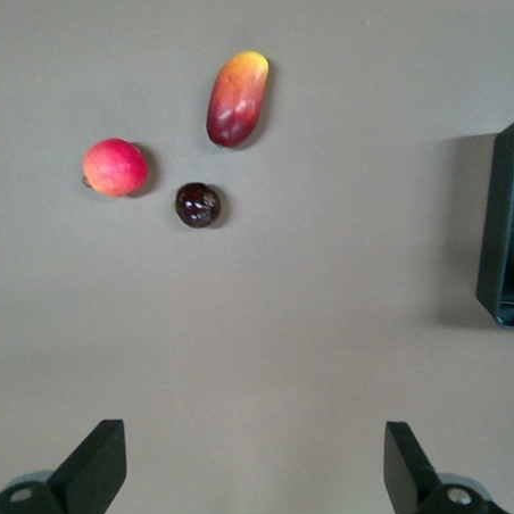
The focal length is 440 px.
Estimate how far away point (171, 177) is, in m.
0.618
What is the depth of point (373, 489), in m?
0.658
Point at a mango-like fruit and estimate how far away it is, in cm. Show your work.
Position in the image: (237, 97)
Endpoints: (227, 146), (245, 52)
Apparent size = √((245 − 227)² + (146 − 52)²) = 96 px
Real size ≈ 11.4 cm
Distance from the camera = focal length × real size ÷ apparent size = 440 × 11.4 ÷ 96 = 52.2 cm
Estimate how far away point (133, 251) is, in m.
0.642
